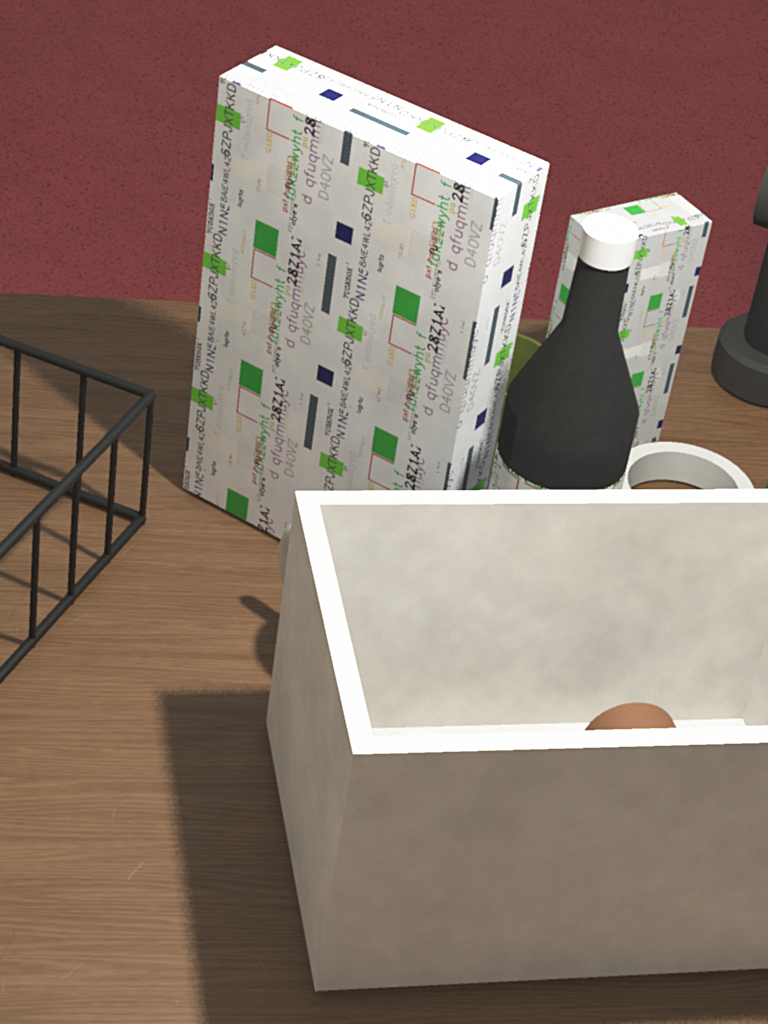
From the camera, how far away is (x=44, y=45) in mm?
3533

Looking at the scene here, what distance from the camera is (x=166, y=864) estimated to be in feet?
4.054

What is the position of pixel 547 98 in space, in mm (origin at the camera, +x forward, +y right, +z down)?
(3604, 258, -652)

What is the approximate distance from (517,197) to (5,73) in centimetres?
233.2

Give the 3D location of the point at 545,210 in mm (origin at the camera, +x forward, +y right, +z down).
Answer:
(3325, 235, -439)

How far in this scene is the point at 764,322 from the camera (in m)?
1.637

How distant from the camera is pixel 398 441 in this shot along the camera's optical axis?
136.4cm

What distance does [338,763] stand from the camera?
110.9cm

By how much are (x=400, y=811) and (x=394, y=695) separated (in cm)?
21.9

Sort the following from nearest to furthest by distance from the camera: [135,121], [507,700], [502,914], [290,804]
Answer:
1. [502,914]
2. [290,804]
3. [507,700]
4. [135,121]

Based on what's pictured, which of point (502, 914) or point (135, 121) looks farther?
point (135, 121)

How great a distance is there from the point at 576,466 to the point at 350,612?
0.150 meters

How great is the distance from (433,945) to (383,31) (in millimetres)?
2739

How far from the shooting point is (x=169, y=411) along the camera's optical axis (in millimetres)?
1563

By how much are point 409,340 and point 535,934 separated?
354 mm

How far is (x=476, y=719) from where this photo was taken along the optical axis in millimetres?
1341

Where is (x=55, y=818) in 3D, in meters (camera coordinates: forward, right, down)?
(1.252, -0.180, 0.168)

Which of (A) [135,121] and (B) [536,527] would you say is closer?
(B) [536,527]

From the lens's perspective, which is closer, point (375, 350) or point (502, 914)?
point (502, 914)

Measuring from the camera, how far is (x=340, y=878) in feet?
3.692

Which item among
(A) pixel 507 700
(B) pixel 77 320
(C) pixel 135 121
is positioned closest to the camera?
(A) pixel 507 700

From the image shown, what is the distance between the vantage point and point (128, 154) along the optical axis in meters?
3.302

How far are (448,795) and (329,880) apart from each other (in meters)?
0.082
